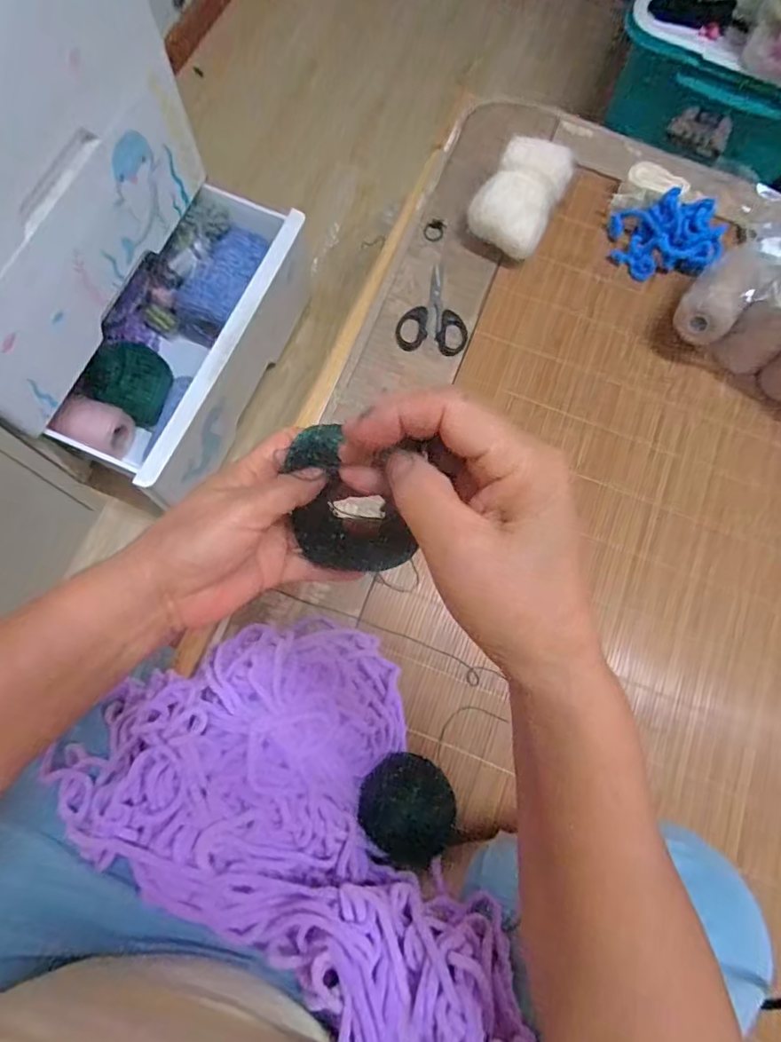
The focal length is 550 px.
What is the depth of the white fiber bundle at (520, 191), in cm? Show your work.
Edge pixels: (547, 140), (492, 247)
True size across the line of sight ≈ 13.5 cm
Size in the image = √((547 − 492)² + (247 − 140)²) = 120 px
Depth = focal length × true size ÷ size in the image = 550 × 13.5 ÷ 120 = 61.9 cm
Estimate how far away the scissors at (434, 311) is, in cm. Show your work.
Edge pixels: (440, 266), (441, 354)
True size across the line of sight ≈ 9.8 cm
Size in the image = √((441 − 440)² + (354 − 266)²) = 88 px
Depth = focal length × true size ÷ size in the image = 550 × 9.8 ÷ 88 = 61.2 cm
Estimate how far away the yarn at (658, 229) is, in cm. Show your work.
Edge pixels: (605, 230), (725, 230)
True size across the line of sight ≈ 13.6 cm
Size in the image = 725 − 605 = 120 px
Depth = focal length × true size ÷ size in the image = 550 × 13.6 ÷ 120 = 62.3 cm
